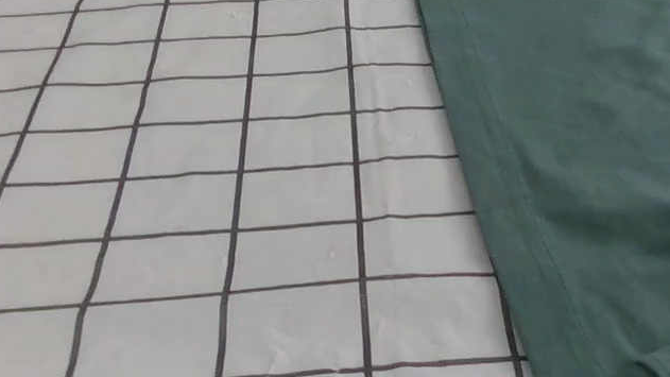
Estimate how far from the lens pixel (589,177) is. 0.374 meters
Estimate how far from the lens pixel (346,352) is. 0.310 meters
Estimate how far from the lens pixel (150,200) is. 0.388 meters
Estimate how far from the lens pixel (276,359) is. 0.311 meters
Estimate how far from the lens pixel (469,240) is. 0.351 meters
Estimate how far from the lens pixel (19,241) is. 0.372 meters
